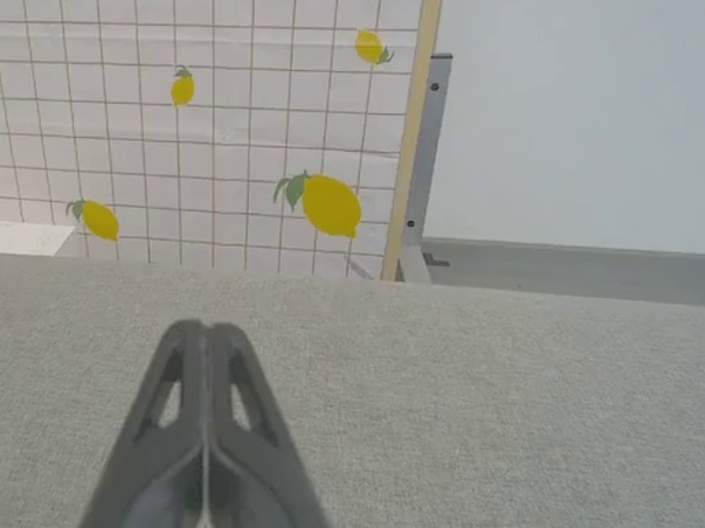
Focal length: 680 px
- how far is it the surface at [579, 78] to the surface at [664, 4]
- In the real scene, the surface at [579, 78] and the surface at [664, 4] are separated by 129 mm, point to point.
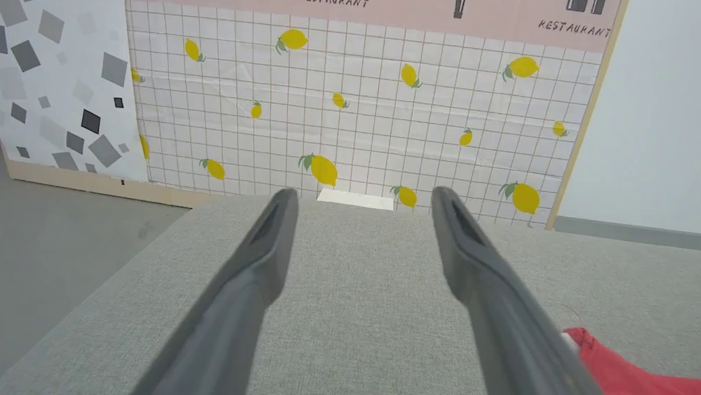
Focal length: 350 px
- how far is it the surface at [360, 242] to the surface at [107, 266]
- In the real scene, the surface at [360, 242] and the surface at [107, 266] are separated by 809 mm, point to point.
